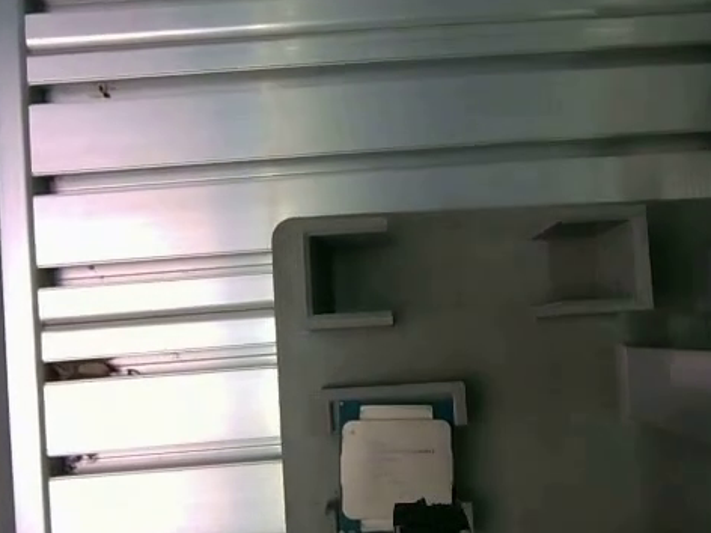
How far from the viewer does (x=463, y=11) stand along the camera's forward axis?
10.42 inches

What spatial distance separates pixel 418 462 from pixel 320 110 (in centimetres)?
15.3

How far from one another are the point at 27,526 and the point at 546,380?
0.737 feet

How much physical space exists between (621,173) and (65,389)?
25.5cm

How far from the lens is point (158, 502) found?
0.25 meters

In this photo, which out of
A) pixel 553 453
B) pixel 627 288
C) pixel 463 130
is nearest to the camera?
pixel 627 288

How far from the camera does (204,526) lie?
0.25 metres

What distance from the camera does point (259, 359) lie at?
253 mm

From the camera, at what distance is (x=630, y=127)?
0.26 metres

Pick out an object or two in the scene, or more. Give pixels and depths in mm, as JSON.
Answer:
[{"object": "grey holder", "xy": [543, 383], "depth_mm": 241}, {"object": "cpu", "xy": [393, 470], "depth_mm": 226}]

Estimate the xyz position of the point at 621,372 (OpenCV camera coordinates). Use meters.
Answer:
(0.111, 0.044, 0.239)

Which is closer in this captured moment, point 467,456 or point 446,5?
point 467,456

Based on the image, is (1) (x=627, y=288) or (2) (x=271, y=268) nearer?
(1) (x=627, y=288)

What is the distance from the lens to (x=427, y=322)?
0.806 ft

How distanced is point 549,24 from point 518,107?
0.04 meters

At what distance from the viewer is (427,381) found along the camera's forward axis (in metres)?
0.24

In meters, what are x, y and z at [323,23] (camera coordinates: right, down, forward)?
(-0.014, -0.106, 0.267)

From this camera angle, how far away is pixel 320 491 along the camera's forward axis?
9.43 inches
